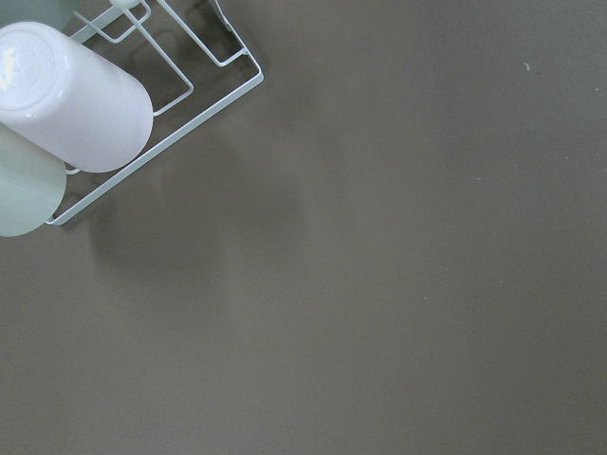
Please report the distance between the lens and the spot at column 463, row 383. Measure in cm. Looks like 35.9 cm.
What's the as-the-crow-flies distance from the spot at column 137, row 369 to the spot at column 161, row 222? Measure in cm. Looks like 12.8 cm.
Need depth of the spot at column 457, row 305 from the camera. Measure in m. Maybe 0.364 m.
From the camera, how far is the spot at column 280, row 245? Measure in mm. Depth: 379 mm.
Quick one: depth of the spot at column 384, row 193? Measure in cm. 37.5 cm, roughly.
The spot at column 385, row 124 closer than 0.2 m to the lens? no
